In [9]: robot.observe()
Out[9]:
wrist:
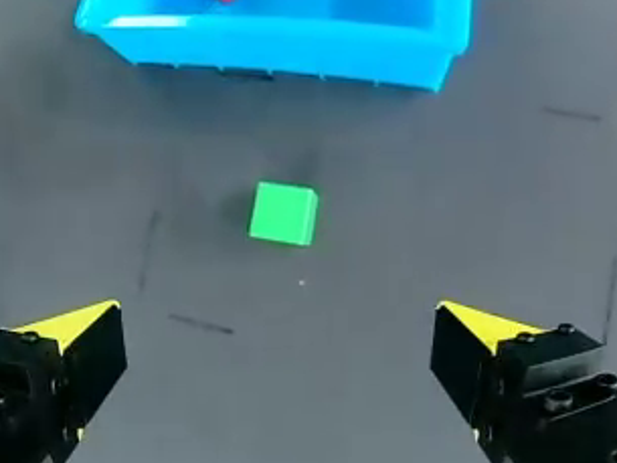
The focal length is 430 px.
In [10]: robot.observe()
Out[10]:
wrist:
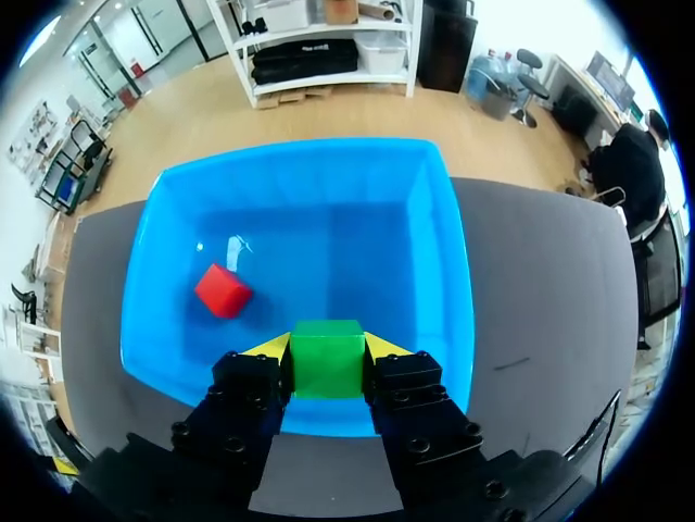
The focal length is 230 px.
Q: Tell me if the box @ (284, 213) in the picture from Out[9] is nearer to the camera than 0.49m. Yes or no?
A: Yes.
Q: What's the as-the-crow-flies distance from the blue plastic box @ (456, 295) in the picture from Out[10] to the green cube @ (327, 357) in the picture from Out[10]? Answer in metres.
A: 0.069m.
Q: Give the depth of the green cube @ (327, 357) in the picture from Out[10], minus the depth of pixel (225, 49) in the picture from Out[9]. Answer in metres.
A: -0.139m.
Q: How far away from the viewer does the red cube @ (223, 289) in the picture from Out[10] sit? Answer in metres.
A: 0.154m.
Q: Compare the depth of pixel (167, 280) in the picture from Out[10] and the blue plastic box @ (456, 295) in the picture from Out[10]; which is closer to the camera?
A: The blue plastic box @ (456, 295) in the picture from Out[10].
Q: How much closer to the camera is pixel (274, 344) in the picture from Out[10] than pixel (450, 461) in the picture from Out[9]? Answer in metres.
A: 0.138m.
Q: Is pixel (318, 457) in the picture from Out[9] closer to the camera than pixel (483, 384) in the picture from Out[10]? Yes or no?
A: No.
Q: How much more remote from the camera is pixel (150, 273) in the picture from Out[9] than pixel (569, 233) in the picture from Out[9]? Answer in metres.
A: 0.040m.
